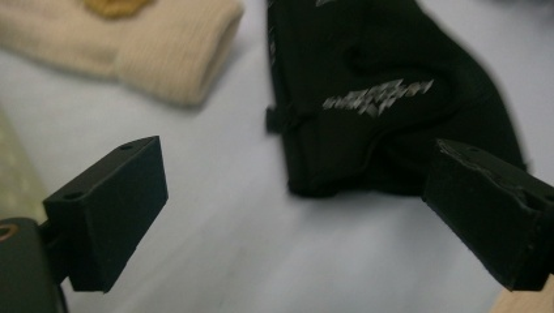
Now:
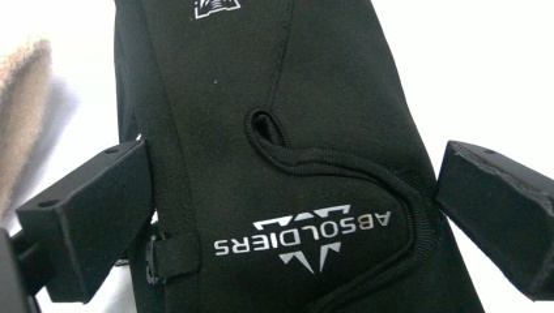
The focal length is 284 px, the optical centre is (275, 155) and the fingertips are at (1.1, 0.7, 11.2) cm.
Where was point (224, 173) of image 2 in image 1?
[332, 86]
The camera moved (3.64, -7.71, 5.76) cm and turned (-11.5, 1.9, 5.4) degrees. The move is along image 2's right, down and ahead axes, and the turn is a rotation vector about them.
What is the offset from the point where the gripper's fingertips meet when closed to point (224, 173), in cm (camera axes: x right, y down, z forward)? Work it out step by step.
Same point in image 1: (332, 86)
Lens distortion: small
With the camera's turn undone = (332, 86) rotated by (11.5, -1.9, -5.4) degrees = (316, 17)
Shift in y = 17 − 173 = -156 px
Pixels from centre = 17 − 155 = -138 px
Depth = (focal length × move down − pixels from centre × move ahead) ÷ shift = (284 × (-7.71) − (-138) × 5.76) ÷ (-156) = (-2189.64 − (-794.88)) ÷ (-156) = -1394.76 ÷ (-156) = 8.9 cm
Right of the camera = (x − centre x) × depth ÷ focal length = (224 − 275) × 8.9 ÷ 284 = -1.6 cm
Down from the camera = (y − centre y) × depth ÷ focal length = (173 − 155) × 8.9 ÷ 284 = 0.6 cm
Offset = (right, down, depth) − fingertips = (-1.6, 0.6, 8.9) − (1.1, 0.7, 11.2) = (-2.7, -0.1, -2.3) cm
Between the fingers? maybe
